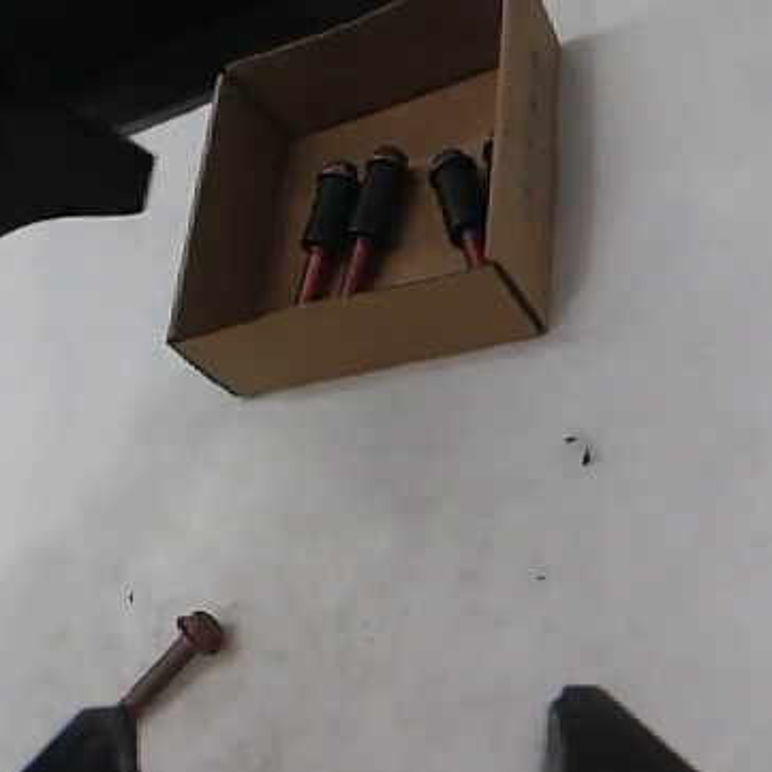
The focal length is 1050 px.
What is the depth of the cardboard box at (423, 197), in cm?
46.4
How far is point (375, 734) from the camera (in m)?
0.376
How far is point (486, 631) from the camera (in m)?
0.369
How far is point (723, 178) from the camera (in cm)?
39.7
